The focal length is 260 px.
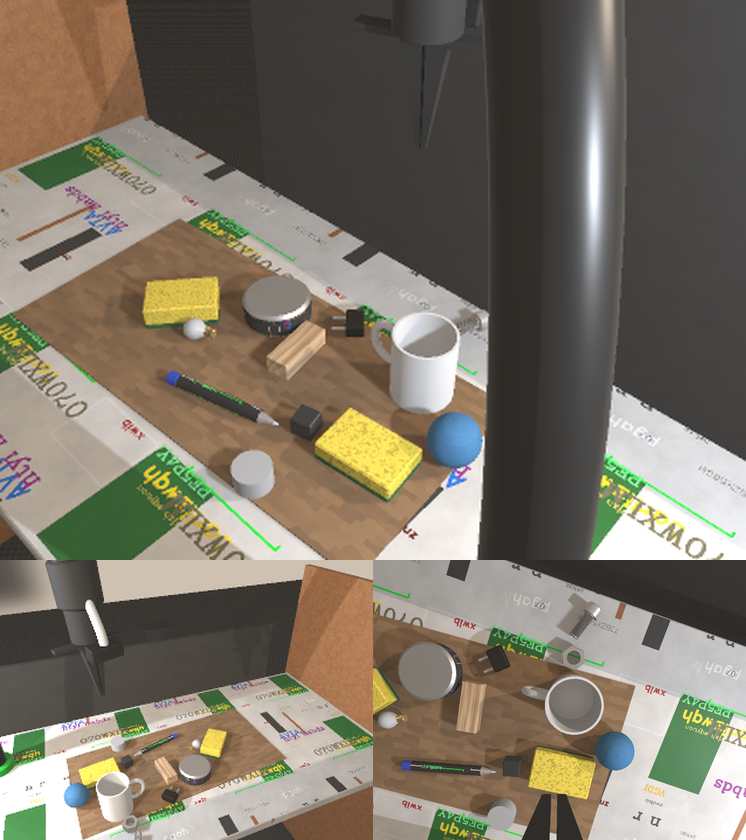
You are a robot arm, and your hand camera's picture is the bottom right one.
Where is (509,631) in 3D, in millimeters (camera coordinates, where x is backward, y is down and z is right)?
(-406, -105, -77)

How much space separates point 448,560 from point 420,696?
20.6cm

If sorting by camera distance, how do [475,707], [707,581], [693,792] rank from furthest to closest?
1. [707,581]
2. [693,792]
3. [475,707]

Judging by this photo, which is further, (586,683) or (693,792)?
(693,792)

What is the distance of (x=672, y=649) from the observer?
0.407 meters

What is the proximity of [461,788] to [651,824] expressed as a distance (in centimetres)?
32.4

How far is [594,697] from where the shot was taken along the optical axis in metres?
0.401

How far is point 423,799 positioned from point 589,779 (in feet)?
0.926

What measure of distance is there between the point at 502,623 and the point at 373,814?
15.32 inches

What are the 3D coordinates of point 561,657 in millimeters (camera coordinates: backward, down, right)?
(-410, -66, 2)

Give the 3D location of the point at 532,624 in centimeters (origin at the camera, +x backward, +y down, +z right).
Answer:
(-40.4, -11.6, -4.2)

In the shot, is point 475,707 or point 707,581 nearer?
point 475,707

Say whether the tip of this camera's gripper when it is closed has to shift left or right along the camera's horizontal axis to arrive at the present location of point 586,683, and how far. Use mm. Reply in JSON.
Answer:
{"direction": "right", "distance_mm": 44}

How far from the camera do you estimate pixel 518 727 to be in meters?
0.422

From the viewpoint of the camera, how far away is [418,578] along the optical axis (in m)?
0.397

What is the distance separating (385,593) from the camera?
400 millimetres

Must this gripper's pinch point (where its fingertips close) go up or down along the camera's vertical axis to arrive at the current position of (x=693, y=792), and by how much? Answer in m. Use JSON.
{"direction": "down", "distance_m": 0.115}

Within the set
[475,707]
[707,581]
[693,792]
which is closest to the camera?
[475,707]

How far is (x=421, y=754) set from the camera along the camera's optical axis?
429 mm

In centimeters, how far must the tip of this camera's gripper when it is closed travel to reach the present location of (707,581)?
96.8

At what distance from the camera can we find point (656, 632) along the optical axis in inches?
15.89

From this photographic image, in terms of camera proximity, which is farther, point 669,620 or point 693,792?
point 693,792

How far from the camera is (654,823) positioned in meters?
0.443

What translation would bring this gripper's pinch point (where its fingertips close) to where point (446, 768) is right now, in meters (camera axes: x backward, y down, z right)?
(-0.313, 0.070, -0.177)

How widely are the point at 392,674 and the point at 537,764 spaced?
268 millimetres

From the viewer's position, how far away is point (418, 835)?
0.449 metres

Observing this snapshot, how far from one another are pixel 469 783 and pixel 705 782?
388 millimetres
